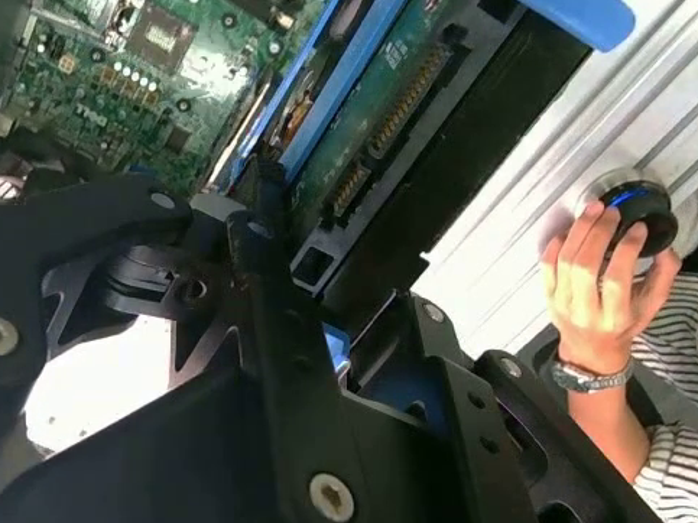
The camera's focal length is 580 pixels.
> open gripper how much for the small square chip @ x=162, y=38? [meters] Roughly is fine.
Approximately 0.04 meters.
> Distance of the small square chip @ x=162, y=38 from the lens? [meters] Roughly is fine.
Approximately 0.43 meters.
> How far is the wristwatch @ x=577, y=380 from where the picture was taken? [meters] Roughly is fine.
Approximately 0.57 meters.
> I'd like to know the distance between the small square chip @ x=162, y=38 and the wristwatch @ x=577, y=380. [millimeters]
Approximately 505 millimeters.
